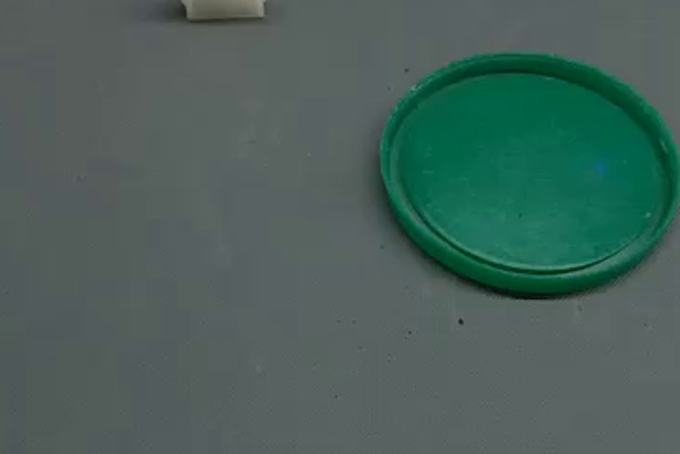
If the green lid were slid sideways to the nearer side edge of the photo, which edge would it reach, left or right? Answer: Right.
Before grasping, the arm should get the green lid into the image centre. Should the camera yaw right or left? Answer: Right.
